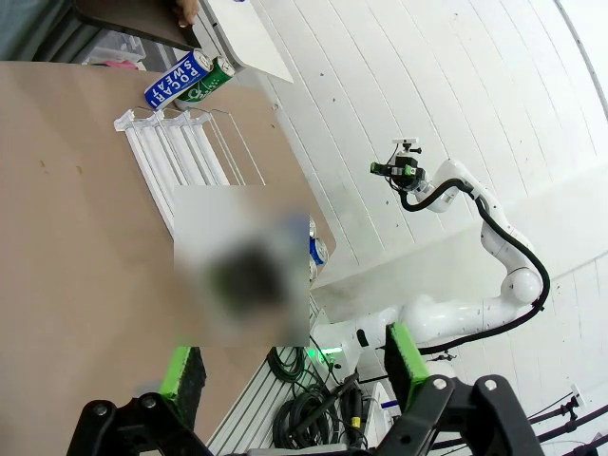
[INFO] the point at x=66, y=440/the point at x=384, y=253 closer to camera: point at x=66, y=440
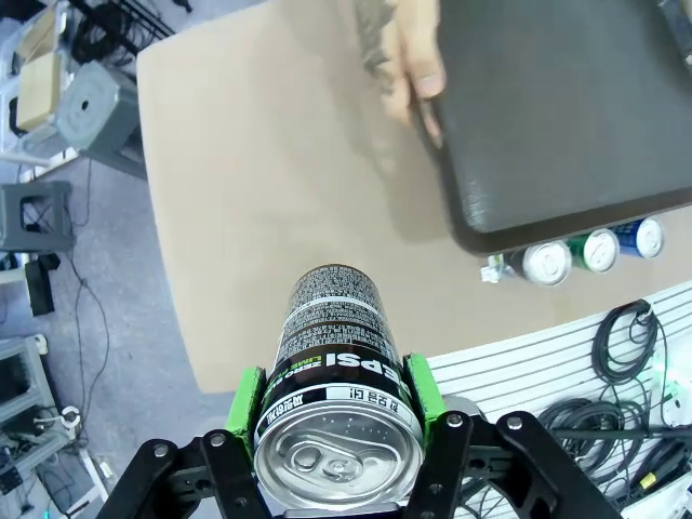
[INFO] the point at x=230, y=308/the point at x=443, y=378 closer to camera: point at x=230, y=308
